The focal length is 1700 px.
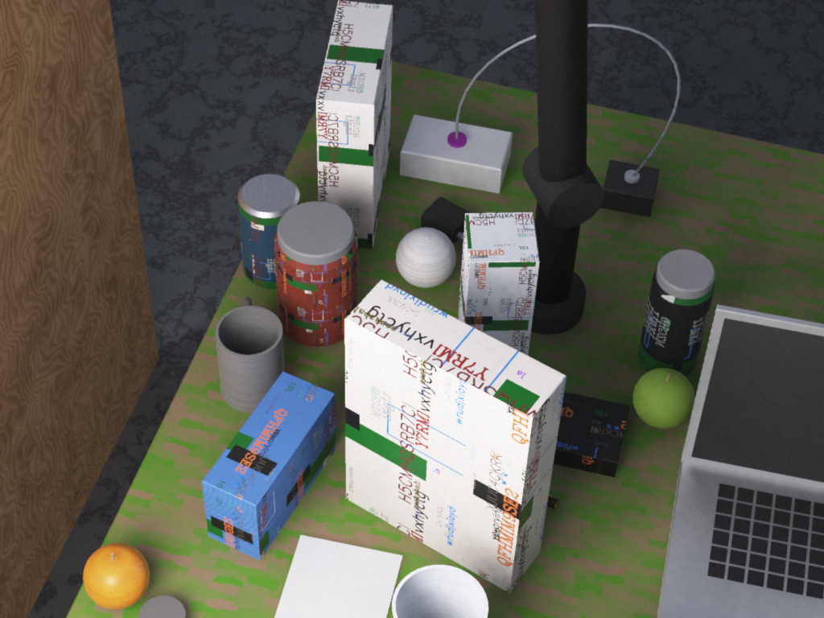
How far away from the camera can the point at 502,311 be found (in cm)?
166.9

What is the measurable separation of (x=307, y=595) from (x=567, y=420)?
1.069 ft

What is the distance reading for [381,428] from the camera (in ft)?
5.176

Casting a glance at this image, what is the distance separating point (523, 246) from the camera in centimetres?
162.7

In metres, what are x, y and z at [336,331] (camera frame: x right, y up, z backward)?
(-0.080, -0.024, -1.814)

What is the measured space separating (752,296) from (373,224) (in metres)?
0.431

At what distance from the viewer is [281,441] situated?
5.355ft

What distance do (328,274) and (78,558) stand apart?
3.204ft

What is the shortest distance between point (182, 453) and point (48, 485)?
2.449 ft

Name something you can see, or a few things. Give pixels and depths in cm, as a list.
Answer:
- can (262,224): 180.0 cm

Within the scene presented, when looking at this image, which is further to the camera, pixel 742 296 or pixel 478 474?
pixel 742 296

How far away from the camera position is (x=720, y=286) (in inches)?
75.01

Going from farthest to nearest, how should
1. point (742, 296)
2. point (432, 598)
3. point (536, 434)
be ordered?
point (742, 296), point (432, 598), point (536, 434)

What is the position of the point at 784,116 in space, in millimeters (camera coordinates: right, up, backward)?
(702, 363, -3202)

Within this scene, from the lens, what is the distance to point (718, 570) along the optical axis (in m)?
1.645

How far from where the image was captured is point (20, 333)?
2189 mm

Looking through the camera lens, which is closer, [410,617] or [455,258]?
[410,617]

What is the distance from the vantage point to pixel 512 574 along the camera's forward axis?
1614 mm
